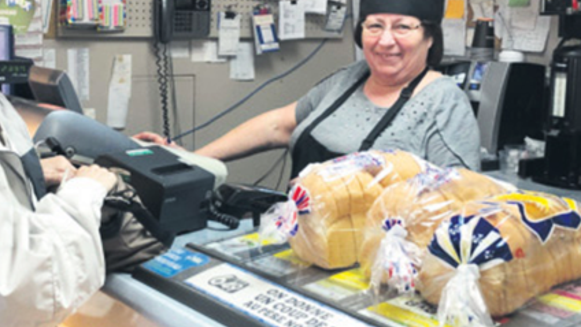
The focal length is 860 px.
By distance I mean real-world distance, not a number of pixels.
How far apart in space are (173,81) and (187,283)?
274 cm

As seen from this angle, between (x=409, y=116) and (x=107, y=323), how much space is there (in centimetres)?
129

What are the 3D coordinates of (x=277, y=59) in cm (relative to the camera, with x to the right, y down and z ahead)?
(-7, -56, 467)

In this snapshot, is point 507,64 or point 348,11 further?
point 348,11

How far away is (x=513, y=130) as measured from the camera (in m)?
3.63

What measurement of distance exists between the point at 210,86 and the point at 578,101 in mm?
1866

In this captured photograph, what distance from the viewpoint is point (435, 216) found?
148cm

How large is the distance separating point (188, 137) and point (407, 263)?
9.80ft

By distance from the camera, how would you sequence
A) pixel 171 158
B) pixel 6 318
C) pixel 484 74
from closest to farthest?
pixel 6 318
pixel 171 158
pixel 484 74

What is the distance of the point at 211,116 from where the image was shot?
4.43 metres

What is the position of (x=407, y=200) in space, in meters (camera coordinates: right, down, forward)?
(0.21, 0.07, 1.54)

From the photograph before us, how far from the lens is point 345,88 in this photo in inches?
116

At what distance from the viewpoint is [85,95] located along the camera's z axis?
13.0 ft

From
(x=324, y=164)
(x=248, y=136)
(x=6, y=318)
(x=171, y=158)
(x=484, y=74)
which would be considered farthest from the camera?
(x=484, y=74)

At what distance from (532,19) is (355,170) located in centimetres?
267

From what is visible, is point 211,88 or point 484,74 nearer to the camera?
point 484,74

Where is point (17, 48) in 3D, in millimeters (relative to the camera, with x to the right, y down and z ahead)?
(-1176, -496, 3648)

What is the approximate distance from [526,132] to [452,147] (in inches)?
44.1

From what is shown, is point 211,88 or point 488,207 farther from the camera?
point 211,88

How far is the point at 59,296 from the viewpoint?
1.43m

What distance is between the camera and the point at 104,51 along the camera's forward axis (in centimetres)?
397

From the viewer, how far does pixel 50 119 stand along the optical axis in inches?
83.4

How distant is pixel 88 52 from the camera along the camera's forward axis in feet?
12.9
